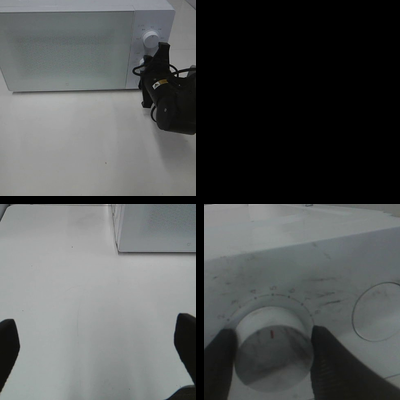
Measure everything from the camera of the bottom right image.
Estimate the straight-line distance from the gripper tips to the round button near (382, 311).
[A] 15 millimetres
[B] 31 millimetres
[C] 64 millimetres
[C]

